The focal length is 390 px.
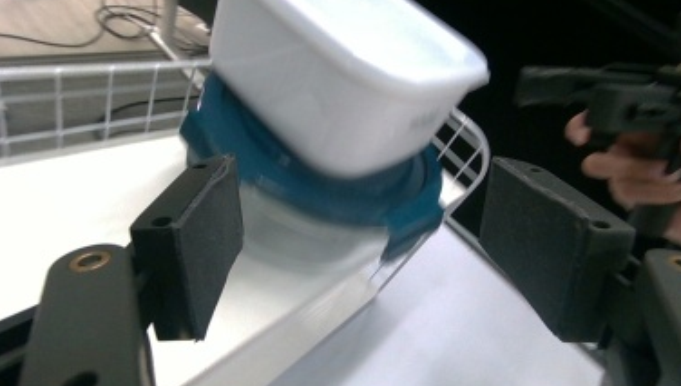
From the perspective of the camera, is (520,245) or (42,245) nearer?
(520,245)

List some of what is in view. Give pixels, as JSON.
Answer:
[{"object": "box", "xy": [337, 71]}]

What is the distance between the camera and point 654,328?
0.200 feet

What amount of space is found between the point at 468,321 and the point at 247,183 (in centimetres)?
46.8

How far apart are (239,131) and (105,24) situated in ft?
3.311

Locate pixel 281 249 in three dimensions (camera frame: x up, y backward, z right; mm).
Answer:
(-30, -212, -32)

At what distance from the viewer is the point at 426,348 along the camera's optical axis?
487mm

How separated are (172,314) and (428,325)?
0.484 meters

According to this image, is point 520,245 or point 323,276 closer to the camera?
point 520,245

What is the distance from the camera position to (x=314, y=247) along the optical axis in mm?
205

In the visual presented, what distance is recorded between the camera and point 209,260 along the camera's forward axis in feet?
0.285

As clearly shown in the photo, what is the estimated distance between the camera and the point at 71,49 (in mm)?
868

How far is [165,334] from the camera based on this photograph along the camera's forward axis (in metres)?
0.079

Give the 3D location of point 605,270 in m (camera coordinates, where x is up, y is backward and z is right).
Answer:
(-0.015, -0.076, 0.052)

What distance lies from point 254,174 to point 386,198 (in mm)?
70

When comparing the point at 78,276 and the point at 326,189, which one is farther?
the point at 326,189

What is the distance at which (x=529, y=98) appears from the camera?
0.907 feet

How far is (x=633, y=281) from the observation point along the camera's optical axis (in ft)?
0.242
